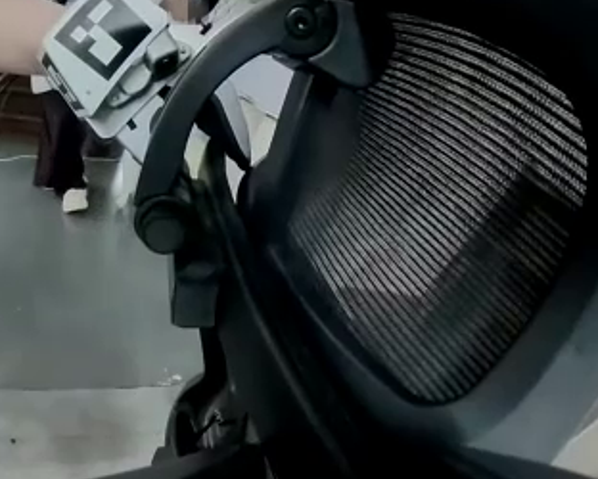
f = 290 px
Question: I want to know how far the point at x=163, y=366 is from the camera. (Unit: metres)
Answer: 0.825 m, roughly.

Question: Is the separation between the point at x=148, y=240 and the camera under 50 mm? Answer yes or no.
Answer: no

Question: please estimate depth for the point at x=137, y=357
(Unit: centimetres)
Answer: 82.8 cm from the camera.

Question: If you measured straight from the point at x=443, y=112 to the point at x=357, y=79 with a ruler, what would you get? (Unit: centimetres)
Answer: I'd say 4.1 cm.

